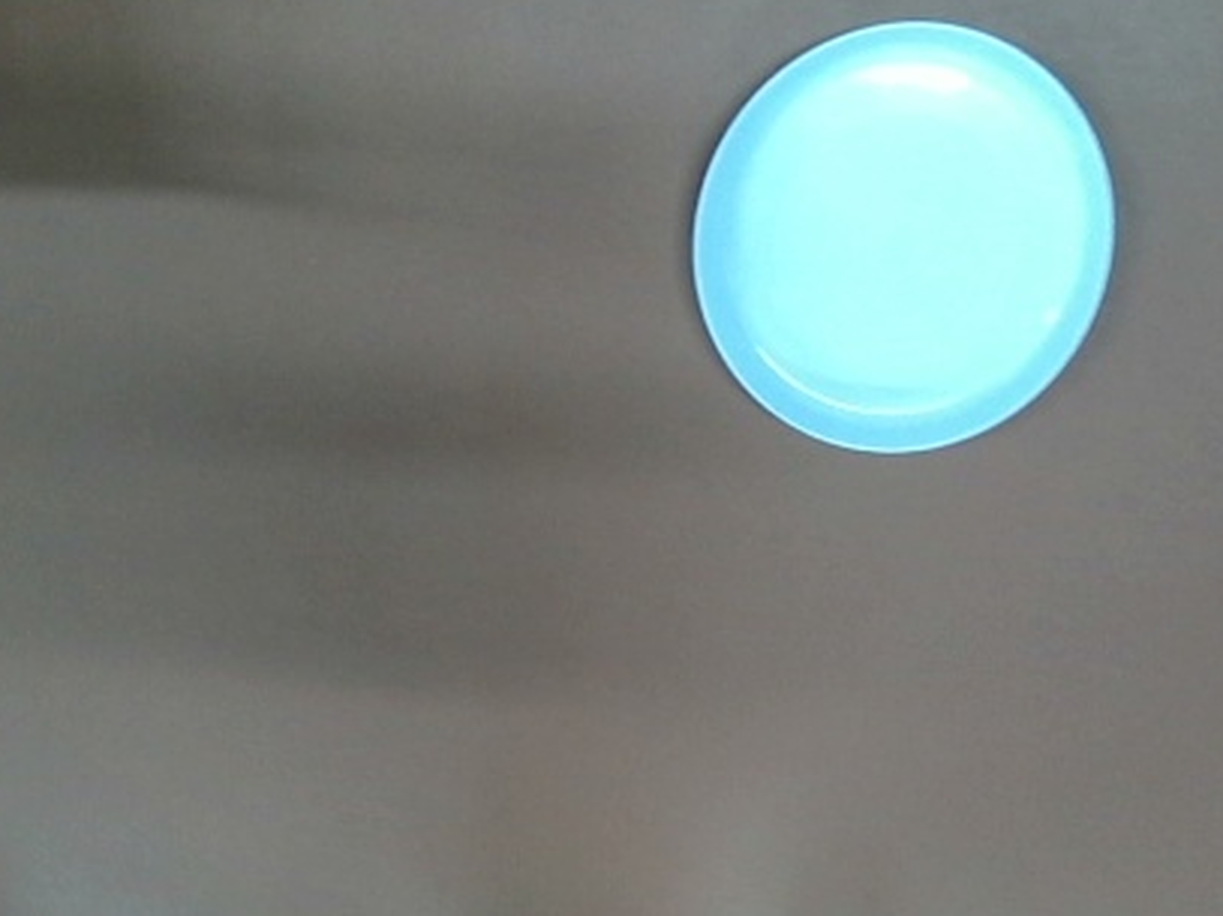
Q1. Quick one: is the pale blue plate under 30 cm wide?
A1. yes

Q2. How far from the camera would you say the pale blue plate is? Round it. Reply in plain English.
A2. Maybe 52 cm.

